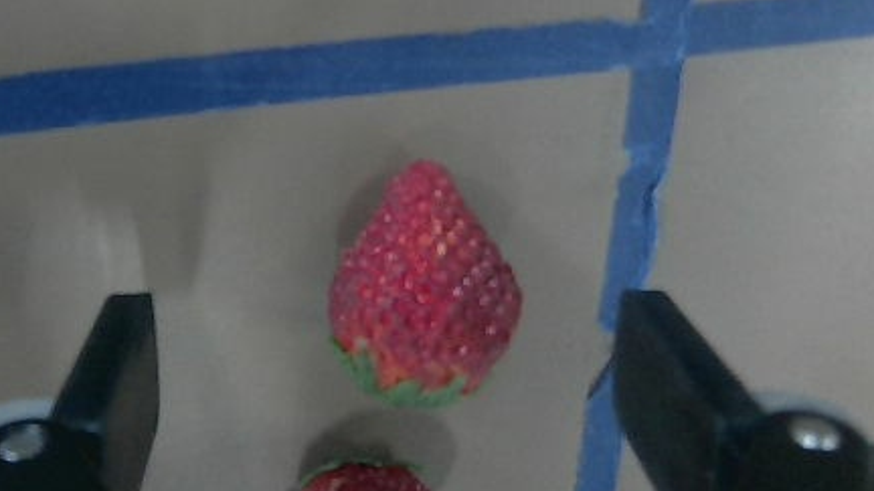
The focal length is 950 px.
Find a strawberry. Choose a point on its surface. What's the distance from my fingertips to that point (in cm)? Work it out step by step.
Where the fingertips would meet: at (384, 335), depth ≈ 15.9 cm
Strawberry: at (425, 296), depth ≈ 14.6 cm
Forward = object depth − fingertip depth = 14.6 − 15.9 = -1.3 cm
Right of the fingertips ≈ 0.5 cm
Down from the fingertips ≈ -0.9 cm
Total distance = √(forward² + right² + down²) = √((-1.3)² + 0.5² + (-0.9)²) = 1.7 cm
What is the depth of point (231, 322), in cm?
16.8
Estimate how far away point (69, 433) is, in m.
0.110
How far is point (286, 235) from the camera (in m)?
0.163
